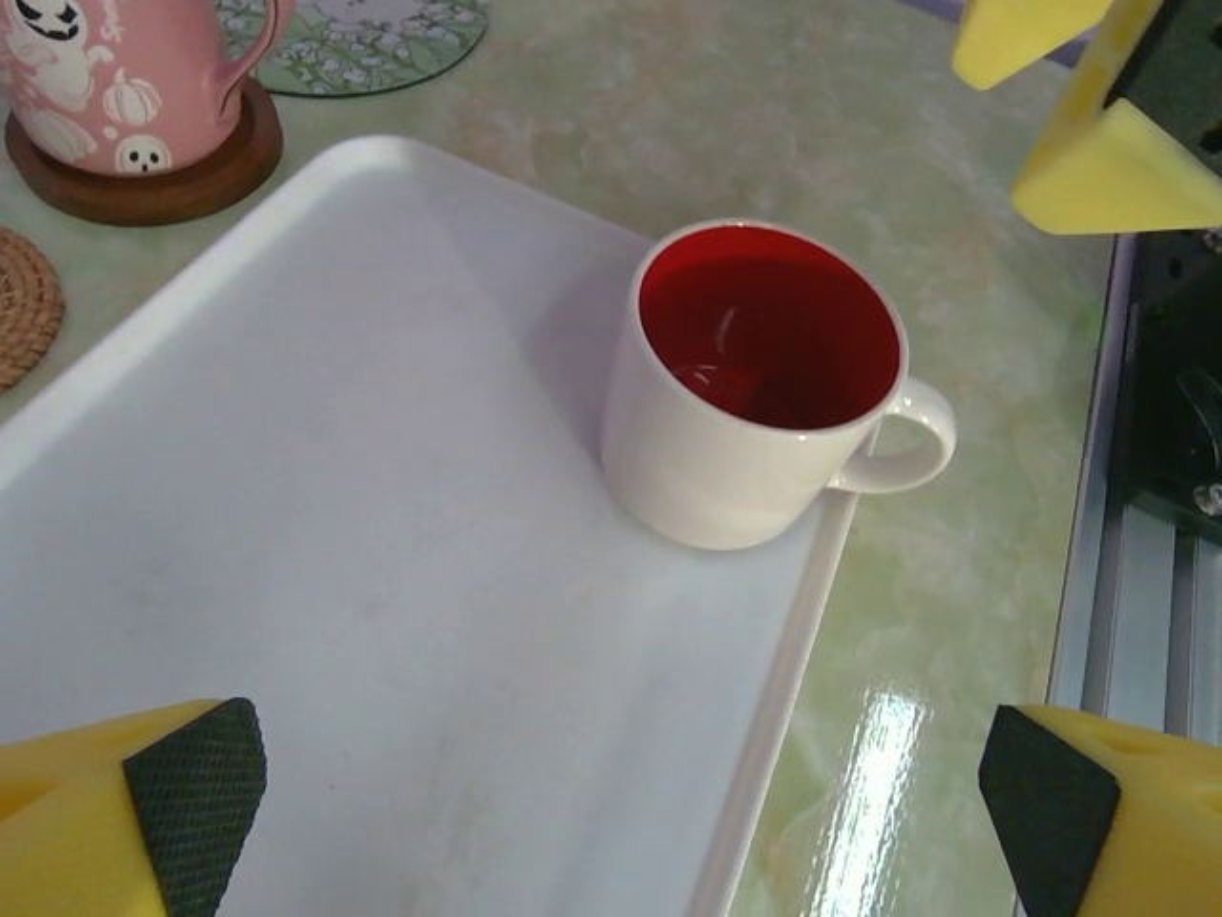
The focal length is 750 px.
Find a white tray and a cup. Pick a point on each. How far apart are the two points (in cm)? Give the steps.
White tray: at (308, 495), depth ≈ 25.9 cm
Cup: at (760, 354), depth ≈ 28.1 cm
Gap across the image ≈ 16.9 cm
Depth gap = 28.1 - 25.9 = 2.2 cm
Distance = √(gap across the image² + depth gap²) = √(16.9² + 2.2²) = 17.0 cm
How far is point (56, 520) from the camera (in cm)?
24.2
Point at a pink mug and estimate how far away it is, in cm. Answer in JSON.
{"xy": [125, 86], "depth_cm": 28.0}
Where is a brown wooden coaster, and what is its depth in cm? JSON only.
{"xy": [210, 186], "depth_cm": 31.9}
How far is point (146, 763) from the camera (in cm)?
7.4
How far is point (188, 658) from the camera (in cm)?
22.7
